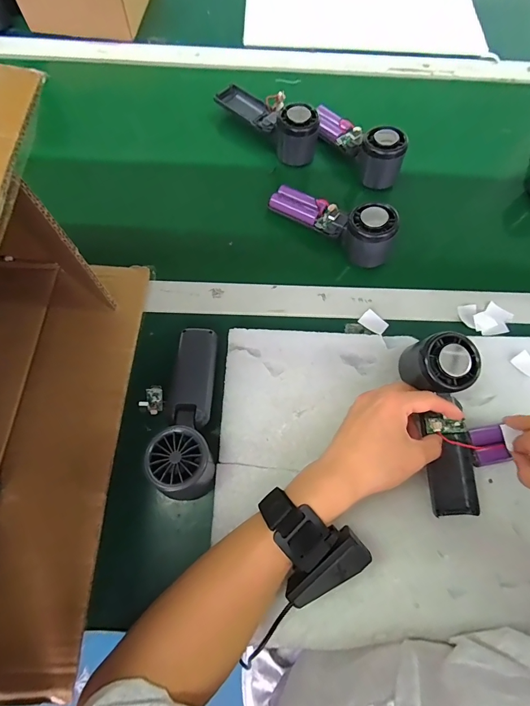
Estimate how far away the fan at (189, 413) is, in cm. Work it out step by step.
Edge pixels: (185, 328), (182, 501)
True size ≈ 16.3 cm
Apparent size = √((185 - 182)² + (501 - 328)²) = 173 px
Focal length ≈ 350 px
Depth = focal length × true size / apparent size = 350 × 16.3 / 173 = 33.0 cm
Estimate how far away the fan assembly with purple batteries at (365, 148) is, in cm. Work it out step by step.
Edge pixels: (319, 136), (403, 162)
True size ≈ 11.7 cm
Apparent size = √((403 - 319)² + (162 - 136)²) = 88 px
Depth = focal length × true size / apparent size = 350 × 11.7 / 88 = 46.5 cm
